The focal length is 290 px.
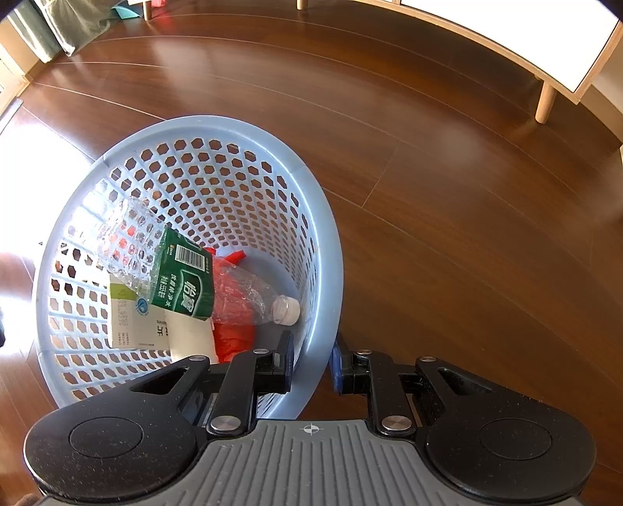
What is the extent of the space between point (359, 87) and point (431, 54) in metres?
0.263

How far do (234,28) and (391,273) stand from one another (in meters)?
0.839

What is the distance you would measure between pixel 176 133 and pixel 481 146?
496 mm

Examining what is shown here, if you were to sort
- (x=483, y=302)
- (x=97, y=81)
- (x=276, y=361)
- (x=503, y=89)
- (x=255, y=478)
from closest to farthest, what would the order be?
(x=255, y=478)
(x=276, y=361)
(x=483, y=302)
(x=503, y=89)
(x=97, y=81)

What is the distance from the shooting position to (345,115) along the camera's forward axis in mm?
460

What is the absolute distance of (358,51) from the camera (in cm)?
52.7

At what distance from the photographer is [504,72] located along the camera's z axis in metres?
0.497

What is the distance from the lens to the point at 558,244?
0.365 meters

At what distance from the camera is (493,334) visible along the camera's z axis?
1.094 feet

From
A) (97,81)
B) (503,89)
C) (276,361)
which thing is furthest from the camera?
(97,81)

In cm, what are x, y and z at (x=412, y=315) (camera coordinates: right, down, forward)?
(12.6, 5.5, 35.3)

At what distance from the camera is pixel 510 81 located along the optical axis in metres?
0.486

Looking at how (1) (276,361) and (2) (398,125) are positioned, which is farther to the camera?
(2) (398,125)

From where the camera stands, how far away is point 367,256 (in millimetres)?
379

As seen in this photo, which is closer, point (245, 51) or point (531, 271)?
point (531, 271)

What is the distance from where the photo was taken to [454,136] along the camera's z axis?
1.421 ft

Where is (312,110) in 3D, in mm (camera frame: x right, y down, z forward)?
(-2, -293, 469)

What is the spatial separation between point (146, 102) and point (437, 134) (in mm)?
657

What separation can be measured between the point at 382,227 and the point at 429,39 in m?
0.620

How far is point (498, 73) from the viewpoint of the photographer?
19.47 inches

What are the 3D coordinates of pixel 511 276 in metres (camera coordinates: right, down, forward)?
(0.290, 0.006, 0.354)

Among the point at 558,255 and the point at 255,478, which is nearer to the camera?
the point at 255,478

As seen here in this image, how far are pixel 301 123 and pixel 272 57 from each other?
0.267 metres
